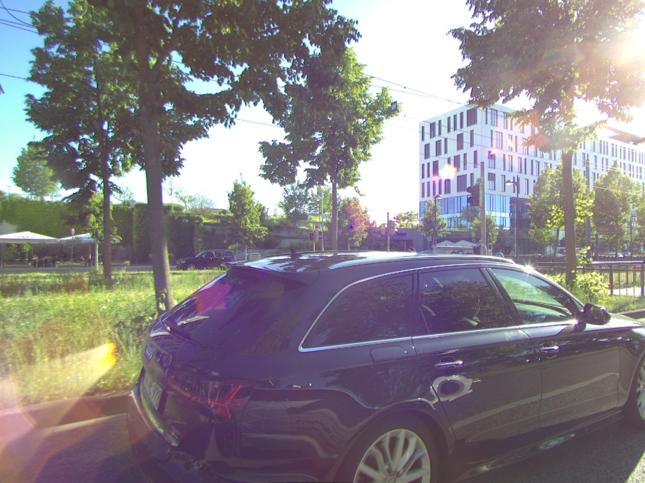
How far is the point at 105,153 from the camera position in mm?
14985

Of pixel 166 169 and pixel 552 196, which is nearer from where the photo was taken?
pixel 166 169

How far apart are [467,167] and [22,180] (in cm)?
6336

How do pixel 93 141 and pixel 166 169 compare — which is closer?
pixel 166 169

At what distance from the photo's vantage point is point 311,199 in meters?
60.7

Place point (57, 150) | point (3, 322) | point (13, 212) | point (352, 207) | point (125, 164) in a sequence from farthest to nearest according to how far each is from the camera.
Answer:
point (13, 212)
point (352, 207)
point (125, 164)
point (57, 150)
point (3, 322)

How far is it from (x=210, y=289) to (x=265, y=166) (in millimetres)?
17972

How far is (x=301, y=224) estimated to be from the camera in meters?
58.7

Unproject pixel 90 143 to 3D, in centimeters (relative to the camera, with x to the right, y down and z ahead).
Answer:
(-927, -375, 1564)

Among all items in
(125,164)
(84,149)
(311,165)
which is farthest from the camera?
(311,165)

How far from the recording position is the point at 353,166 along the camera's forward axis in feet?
70.9

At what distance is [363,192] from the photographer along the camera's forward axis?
20972 mm

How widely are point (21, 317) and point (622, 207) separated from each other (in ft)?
135

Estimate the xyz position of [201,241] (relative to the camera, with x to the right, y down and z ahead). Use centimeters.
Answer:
(-1362, -4, 4412)

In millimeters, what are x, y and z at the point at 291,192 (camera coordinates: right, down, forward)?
(-3991, -6084, 51177)

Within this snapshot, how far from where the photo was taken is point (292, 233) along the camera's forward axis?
51242mm

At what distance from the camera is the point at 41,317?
18.1 feet

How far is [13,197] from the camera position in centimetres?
4215

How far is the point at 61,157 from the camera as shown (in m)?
13.5

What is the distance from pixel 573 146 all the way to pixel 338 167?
11.8 m

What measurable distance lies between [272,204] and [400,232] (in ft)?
78.4

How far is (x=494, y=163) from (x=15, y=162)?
225 feet

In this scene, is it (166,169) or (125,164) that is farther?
(125,164)
